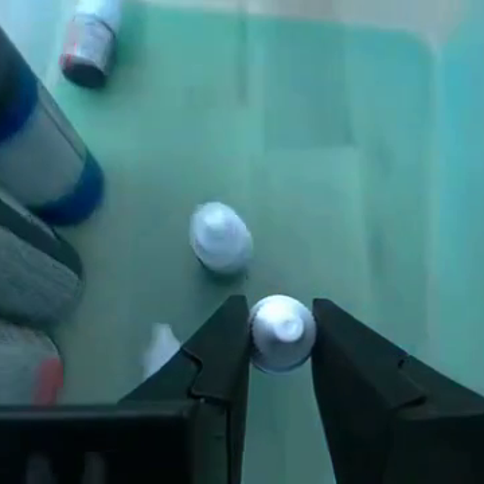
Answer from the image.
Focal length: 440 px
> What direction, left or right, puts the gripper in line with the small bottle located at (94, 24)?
left
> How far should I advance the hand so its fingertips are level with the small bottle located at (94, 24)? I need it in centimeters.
11.5 cm
